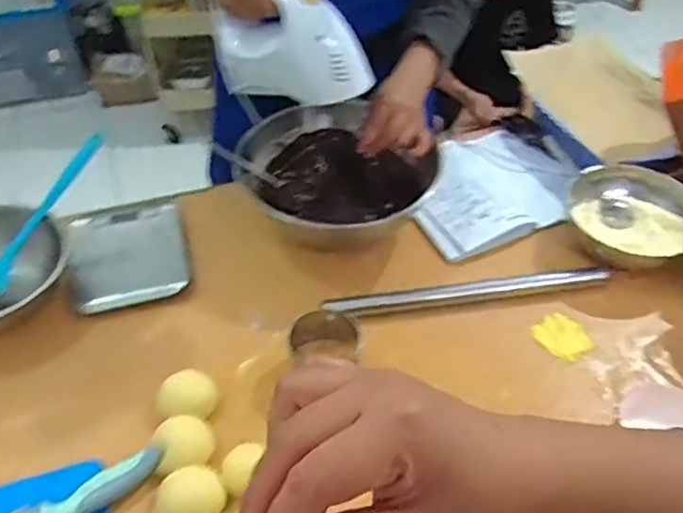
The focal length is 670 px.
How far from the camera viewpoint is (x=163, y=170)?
7.556ft

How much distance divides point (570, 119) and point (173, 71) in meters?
1.457

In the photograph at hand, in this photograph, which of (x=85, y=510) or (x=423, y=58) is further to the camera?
(x=423, y=58)

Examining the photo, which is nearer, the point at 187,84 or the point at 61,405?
the point at 61,405

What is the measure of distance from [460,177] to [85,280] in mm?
539

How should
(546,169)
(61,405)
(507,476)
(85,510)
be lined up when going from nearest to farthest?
(507,476)
(85,510)
(61,405)
(546,169)

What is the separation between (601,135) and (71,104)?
2025mm

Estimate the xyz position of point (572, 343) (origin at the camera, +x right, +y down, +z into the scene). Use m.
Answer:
(0.268, 0.101, 0.759)

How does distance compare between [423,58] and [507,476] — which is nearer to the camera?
[507,476]

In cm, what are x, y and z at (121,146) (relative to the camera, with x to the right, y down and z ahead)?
(-74.6, -37.3, 229.2)

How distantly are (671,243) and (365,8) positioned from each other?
0.519 metres

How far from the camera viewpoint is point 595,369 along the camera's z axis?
0.733 m

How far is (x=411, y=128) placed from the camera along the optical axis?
84.2 centimetres

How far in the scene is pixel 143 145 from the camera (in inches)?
89.77

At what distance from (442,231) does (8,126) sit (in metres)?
2.143

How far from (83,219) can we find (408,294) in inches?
18.00

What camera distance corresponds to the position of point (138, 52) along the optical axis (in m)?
2.613

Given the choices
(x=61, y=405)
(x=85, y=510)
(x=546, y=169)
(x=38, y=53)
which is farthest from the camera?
(x=38, y=53)

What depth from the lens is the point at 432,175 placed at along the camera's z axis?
0.881 meters

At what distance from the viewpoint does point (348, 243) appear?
34.44 inches

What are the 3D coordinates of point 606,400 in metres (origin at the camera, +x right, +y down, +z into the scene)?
(0.287, 0.156, 0.709)

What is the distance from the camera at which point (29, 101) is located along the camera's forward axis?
246.1cm

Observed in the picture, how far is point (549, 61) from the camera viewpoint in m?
1.016
